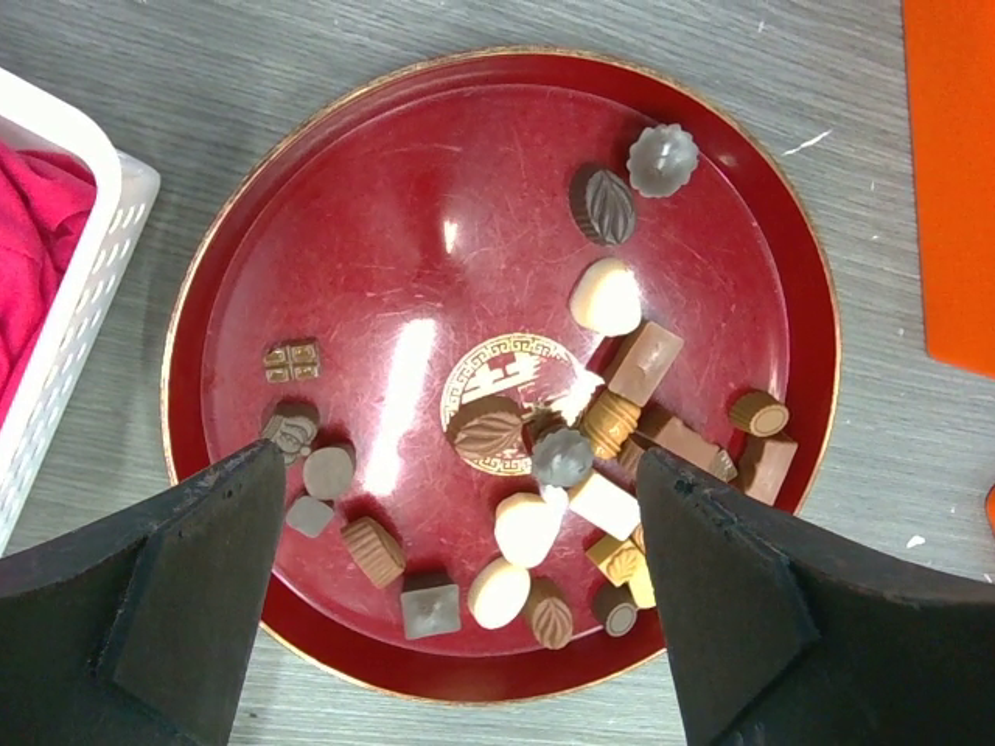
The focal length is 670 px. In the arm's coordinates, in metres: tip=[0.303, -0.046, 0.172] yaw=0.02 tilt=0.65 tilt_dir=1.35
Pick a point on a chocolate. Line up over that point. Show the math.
Chocolate: at (636, 372)
Going straight down, the gripper lands at: (399, 333)
Offset right in the picture: about 0.105 m
Offset up in the picture: about -0.017 m
Picture right, in the arm's axes = (cos(yaw), sin(yaw)) = (cos(0.02), sin(0.02)) = (1.000, 0.020)
Picture up, in the arm's axes = (-sin(yaw), cos(yaw)) = (-0.020, 1.000)
Move = offset right * picture right + offset up * picture up = 0.105 * (1.000, 0.020) + (-0.017) * (-0.020, 1.000) = (0.105, -0.015) m
Goal = tip + move = (0.303, -0.046) + (0.105, -0.015) = (0.408, -0.061) m
Distance to move = sqrt(0.105^2 + (-0.015)^2) = 0.106 m
Already lined up (within 0.02 m)? 0.106 >= 0.02, so no
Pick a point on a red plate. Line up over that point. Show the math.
Red plate: at (394, 247)
Going straight down, the gripper lands at: (399, 333)
Offset right in the picture: about -0.001 m
Offset up in the picture: about 0.037 m
Picture right, in the arm's axes = (cos(yaw), sin(yaw)) = (cos(0.02), sin(0.02)) = (1.000, 0.020)
Picture up, in the arm's axes = (-sin(yaw), cos(yaw)) = (-0.020, 1.000)
Move = offset right * picture right + offset up * picture up = -0.001 * (1.000, 0.020) + 0.037 * (-0.020, 1.000) = (-0.002, 0.037) m
Goal = tip + move = (0.303, -0.046) + (-0.002, 0.037) = (0.301, -0.009) m
Distance to move = sqrt((-0.002)^2 + 0.037^2) = 0.037 m
Already lined up (within 0.02 m)? 0.037 >= 0.02, so no
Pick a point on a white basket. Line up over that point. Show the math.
White basket: at (36, 123)
Going straight down, the gripper lands at: (399, 333)
Offset right in the picture: about -0.104 m
Offset up in the picture: about 0.076 m
Picture right, in the arm's axes = (cos(yaw), sin(yaw)) = (cos(0.02), sin(0.02)) = (1.000, 0.020)
Picture up, in the arm's axes = (-sin(yaw), cos(yaw)) = (-0.020, 1.000)
Move = offset right * picture right + offset up * picture up = -0.104 * (1.000, 0.020) + 0.076 * (-0.020, 1.000) = (-0.106, 0.074) m
Goal = tip + move = (0.303, -0.046) + (-0.106, 0.074) = (0.197, 0.028) m
Distance to move = sqrt((-0.106)^2 + 0.074^2) = 0.129 m
Already lined up (within 0.02 m)? 0.129 >= 0.02, so no
